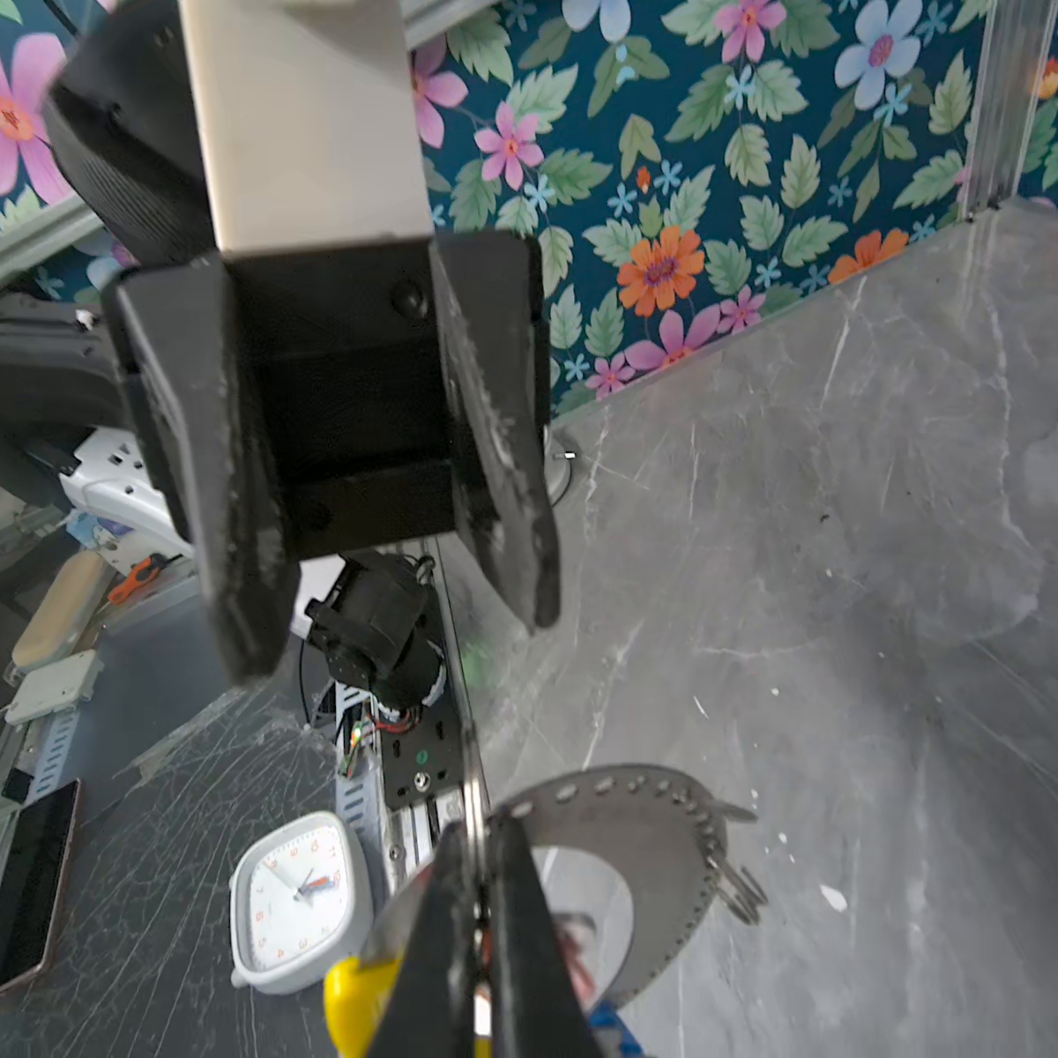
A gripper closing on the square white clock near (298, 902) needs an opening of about 103 mm.
